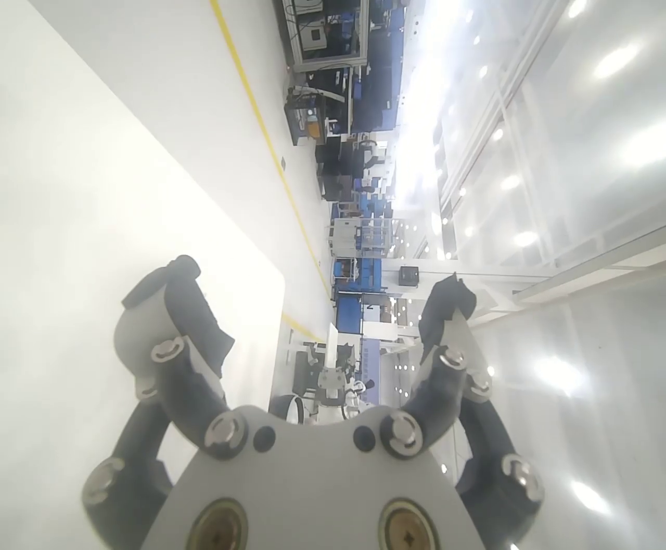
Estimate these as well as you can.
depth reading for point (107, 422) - 28 centimeters.
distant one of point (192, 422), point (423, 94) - Point (423, 94).
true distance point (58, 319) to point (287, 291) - 282 centimeters.
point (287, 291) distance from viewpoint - 304 centimeters.
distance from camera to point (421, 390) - 7 centimeters.
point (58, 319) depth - 23 centimeters.
